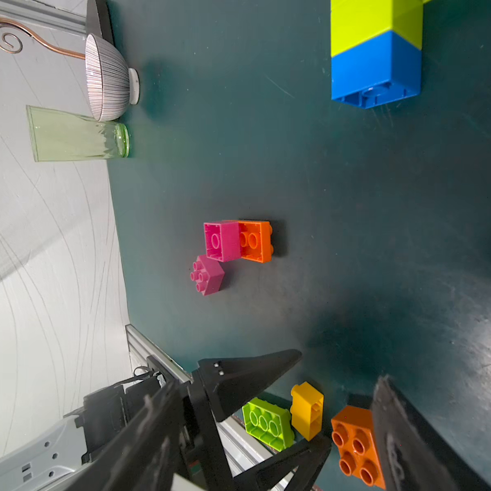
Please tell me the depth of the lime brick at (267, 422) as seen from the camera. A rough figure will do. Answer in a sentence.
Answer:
The range from the camera to the lime brick at (267, 422) is 256 millimeters.
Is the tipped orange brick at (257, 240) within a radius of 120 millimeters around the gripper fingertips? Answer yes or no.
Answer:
No.
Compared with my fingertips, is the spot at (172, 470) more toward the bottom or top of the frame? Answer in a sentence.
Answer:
The spot at (172, 470) is closer to the bottom edge than the fingertips.
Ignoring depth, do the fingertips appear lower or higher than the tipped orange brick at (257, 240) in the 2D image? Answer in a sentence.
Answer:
In the 2D image, the fingertips appear lower than the tipped orange brick at (257, 240).
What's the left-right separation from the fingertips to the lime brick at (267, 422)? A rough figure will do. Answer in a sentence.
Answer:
Laterally, the lime brick at (267, 422) lies away from the gripper tips by 6 millimeters to the left.
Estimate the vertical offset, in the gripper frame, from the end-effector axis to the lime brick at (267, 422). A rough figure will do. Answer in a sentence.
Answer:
Measured in the wrist cam image, the lime brick at (267, 422)'s vertical distance from the end effector's aim line is 169 millimeters down.
